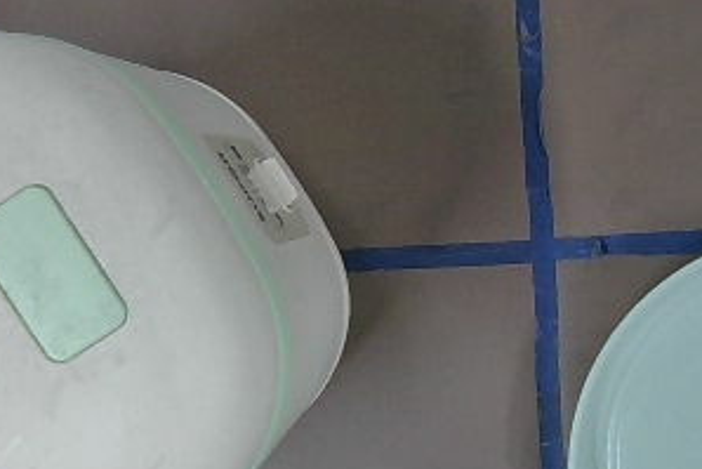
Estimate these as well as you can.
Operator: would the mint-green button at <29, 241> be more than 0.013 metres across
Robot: Yes
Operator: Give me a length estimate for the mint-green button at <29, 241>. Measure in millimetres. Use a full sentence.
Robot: Physically, the mint-green button at <29, 241> is about 45 millimetres in length.
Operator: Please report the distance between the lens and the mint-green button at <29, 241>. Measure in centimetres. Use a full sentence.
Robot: From the lens, the mint-green button at <29, 241> is about 29.7 centimetres away.
